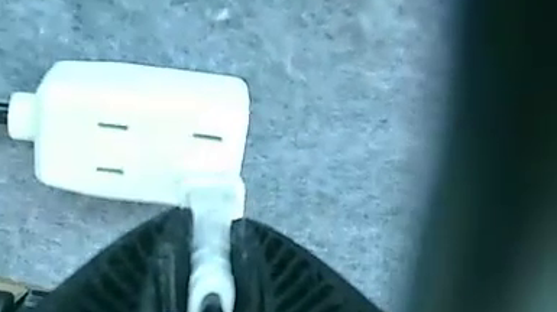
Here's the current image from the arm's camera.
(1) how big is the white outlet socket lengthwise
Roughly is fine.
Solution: 2 inches.
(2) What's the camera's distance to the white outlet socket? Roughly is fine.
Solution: 6 inches.
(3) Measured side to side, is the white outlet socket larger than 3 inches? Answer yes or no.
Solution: No.
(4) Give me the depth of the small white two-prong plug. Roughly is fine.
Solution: 5 inches.
